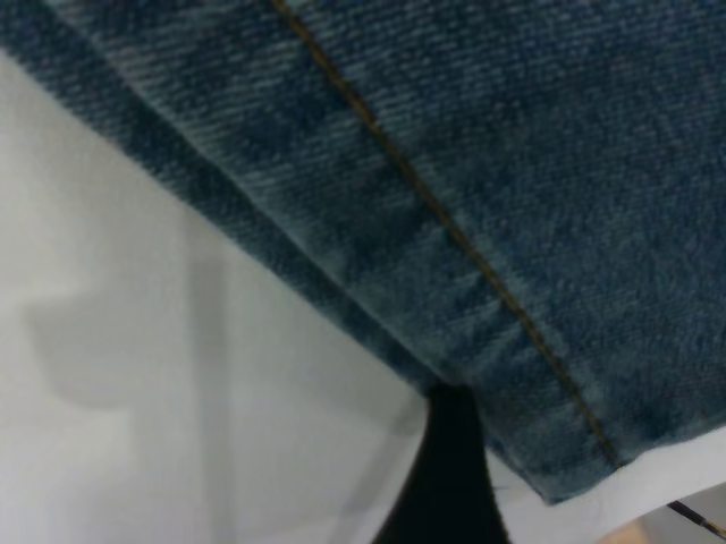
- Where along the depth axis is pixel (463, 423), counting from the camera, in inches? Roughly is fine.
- Approximately 4 inches.
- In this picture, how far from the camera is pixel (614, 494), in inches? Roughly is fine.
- Approximately 6 inches.
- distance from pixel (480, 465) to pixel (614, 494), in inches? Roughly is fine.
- Approximately 3 inches.
